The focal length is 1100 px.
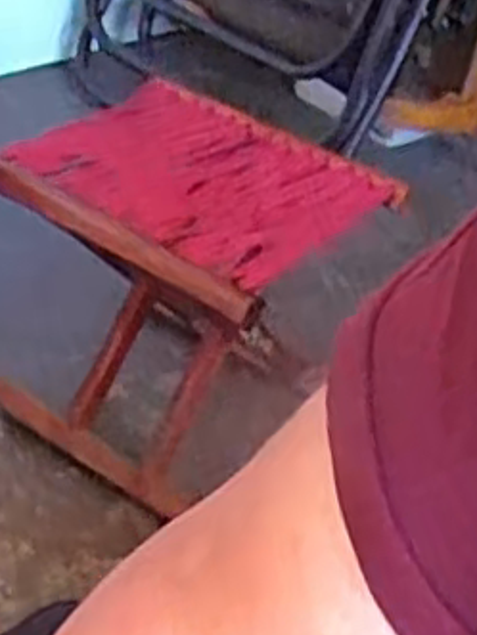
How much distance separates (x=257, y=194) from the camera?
0.986 metres

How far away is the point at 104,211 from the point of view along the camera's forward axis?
905mm

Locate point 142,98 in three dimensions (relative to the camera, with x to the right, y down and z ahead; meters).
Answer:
(-0.099, -0.227, 1.121)

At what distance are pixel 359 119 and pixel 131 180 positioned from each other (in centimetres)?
59.7

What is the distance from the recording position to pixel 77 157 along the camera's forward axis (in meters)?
0.998

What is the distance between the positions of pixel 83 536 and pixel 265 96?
0.951 metres

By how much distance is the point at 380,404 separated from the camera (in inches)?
10.74

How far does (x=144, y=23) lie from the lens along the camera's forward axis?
73.44 inches

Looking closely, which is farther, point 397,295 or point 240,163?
point 240,163

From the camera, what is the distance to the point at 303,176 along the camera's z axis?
3.320ft

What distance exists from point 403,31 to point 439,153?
21.7cm

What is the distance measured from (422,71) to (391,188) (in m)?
0.537

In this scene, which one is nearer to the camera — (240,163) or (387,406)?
(387,406)

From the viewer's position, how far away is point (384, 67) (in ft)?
4.735

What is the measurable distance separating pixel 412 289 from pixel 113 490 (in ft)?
2.703

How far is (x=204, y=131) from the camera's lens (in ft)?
3.481

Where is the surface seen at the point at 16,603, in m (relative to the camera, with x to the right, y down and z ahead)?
(-0.190, 0.244, 0.965)

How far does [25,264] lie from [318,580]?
1787 millimetres

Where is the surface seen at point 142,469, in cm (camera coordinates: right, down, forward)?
(-9.3, 14.6, 108.0)

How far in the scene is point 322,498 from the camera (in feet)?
0.951
